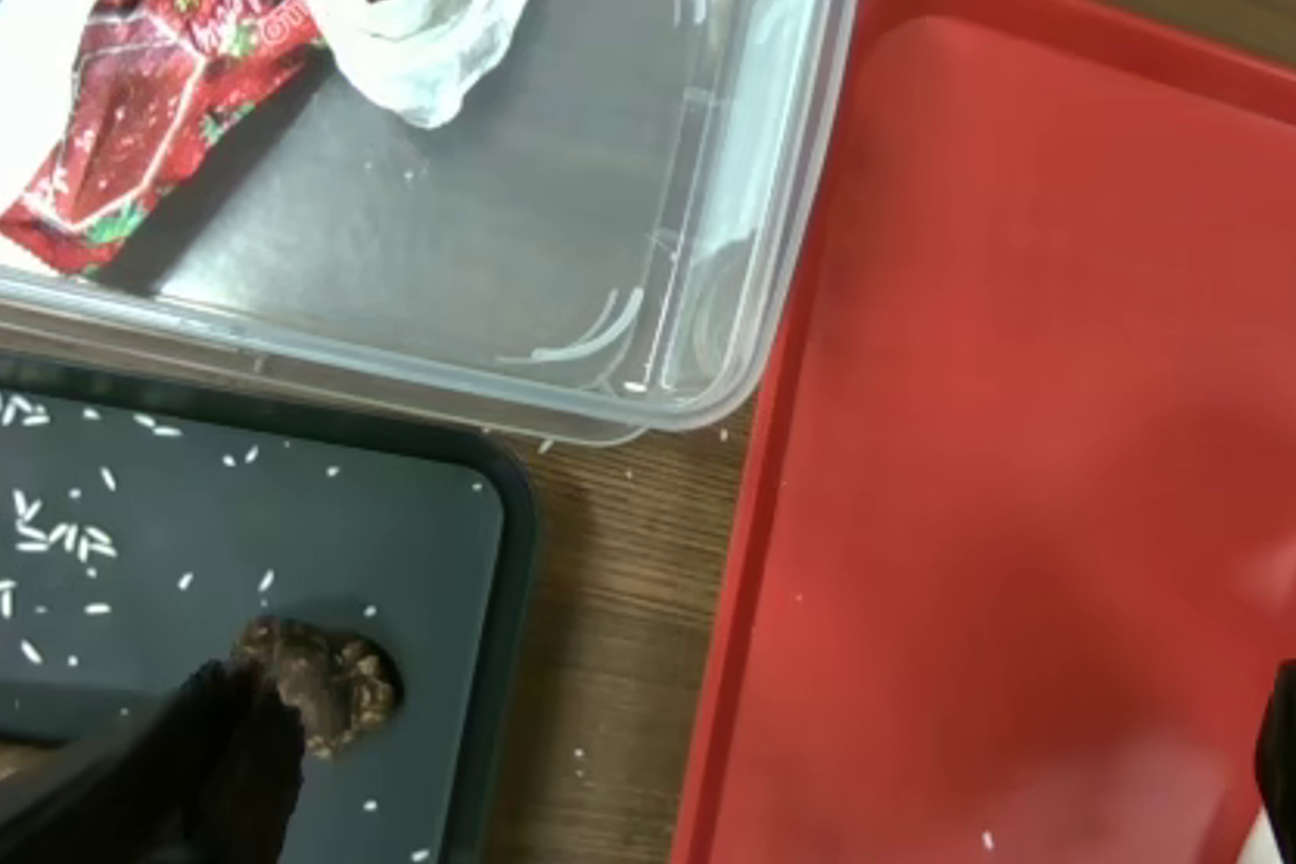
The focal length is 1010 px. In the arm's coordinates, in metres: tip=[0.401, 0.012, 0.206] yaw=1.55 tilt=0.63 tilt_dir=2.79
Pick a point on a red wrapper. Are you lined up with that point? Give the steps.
Red wrapper: at (200, 38)
Where the gripper would land if lowered vertically: (605, 564)
Offset right in the image ≈ -0.117 m
Offset up in the image ≈ 0.142 m
Image right, in the arm's axes = (cos(yaw), sin(yaw)) = (cos(1.55), sin(1.55)) = (0.021, 1.000)
Image up, in the arm's axes = (-sin(yaw), cos(yaw)) = (-1.000, 0.021)
Move = offset right · image right + offset up · image up = -0.117 · (0.021, 1.000) + 0.142 · (-1.000, 0.021) = (-0.144, -0.114) m
Target = tip + move = (0.401, 0.012) + (-0.144, -0.114) = (0.257, -0.102) m
Length of the move = √((-0.144)² + (-0.114)²) = 0.184 m
Lined up (within 0.02 m)? 0.184 ≥ 0.02, so no
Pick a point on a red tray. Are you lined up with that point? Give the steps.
Red tray: at (1167, 324)
Where the gripper would land if lowered vertically: (605, 564)
Offset right in the image ≈ 0.194 m
Offset up in the image ≈ 0.083 m
Image right, in the arm's axes = (cos(yaw), sin(yaw)) = (cos(1.55), sin(1.55)) = (0.021, 1.000)
Image up, in the arm's axes = (-sin(yaw), cos(yaw)) = (-1.000, 0.021)
Move = offset right · image right + offset up · image up = 0.194 · (0.021, 1.000) + 0.083 · (-1.000, 0.021) = (-0.079, 0.196) m
Target = tip + move = (0.401, 0.012) + (-0.079, 0.196) = (0.322, 0.208) m
Length of the move = √((-0.079)² + 0.196²) = 0.211 m
Lined up (within 0.02 m)? 0.211 ≥ 0.02, so no
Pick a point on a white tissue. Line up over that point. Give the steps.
White tissue: at (414, 41)
Where the gripper would land if lowered vertically: (605, 564)
Offset right in the image ≈ -0.060 m
Offset up in the image ≈ 0.143 m
Image right, in the arm's axes = (cos(yaw), sin(yaw)) = (cos(1.55), sin(1.55)) = (0.021, 1.000)
Image up, in the arm's axes = (-sin(yaw), cos(yaw)) = (-1.000, 0.021)
Move = offset right · image right + offset up · image up = -0.060 · (0.021, 1.000) + 0.143 · (-1.000, 0.021) = (-0.144, -0.057) m
Target = tip + move = (0.401, 0.012) + (-0.144, -0.057) = (0.257, -0.045) m
Length of the move = √((-0.144)² + (-0.057)²) = 0.155 m
Lined up already (within 0.02 m)? 0.155 ≥ 0.02, so no
